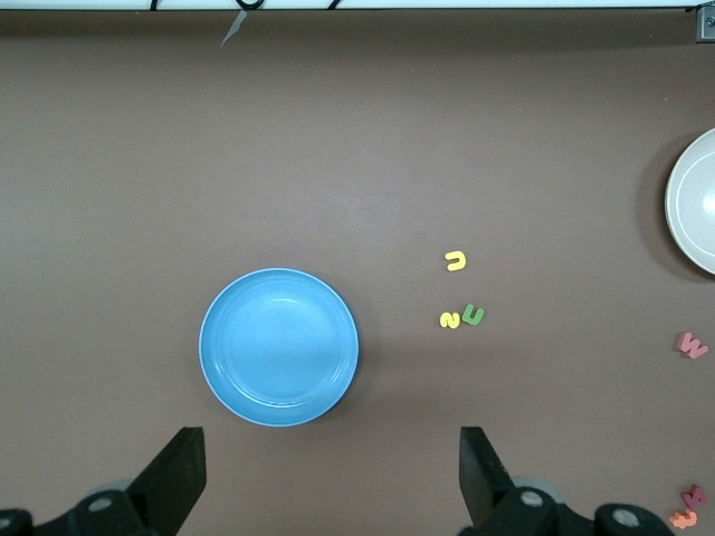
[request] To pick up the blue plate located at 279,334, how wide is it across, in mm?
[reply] 199 mm
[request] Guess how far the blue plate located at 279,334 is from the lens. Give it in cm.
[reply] 55.6 cm
